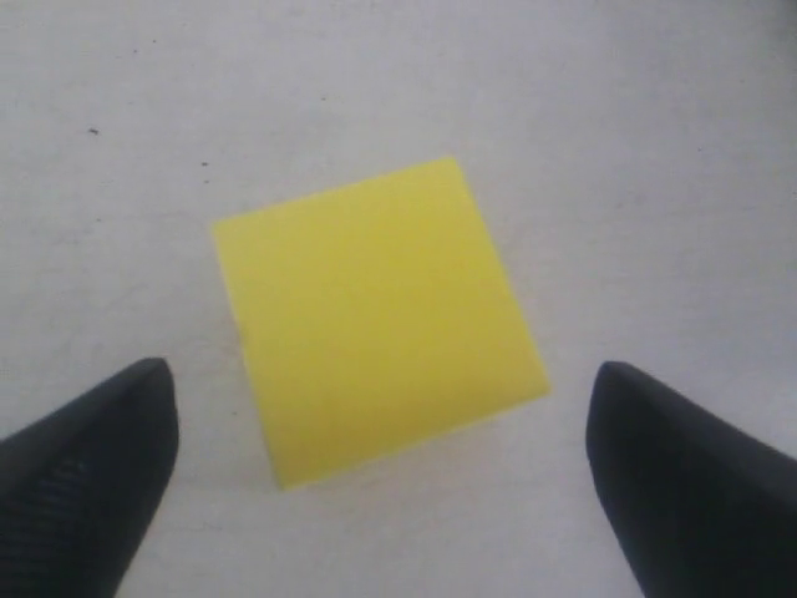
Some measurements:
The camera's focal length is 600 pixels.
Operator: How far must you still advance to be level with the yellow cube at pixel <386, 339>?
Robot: 1.2 centimetres
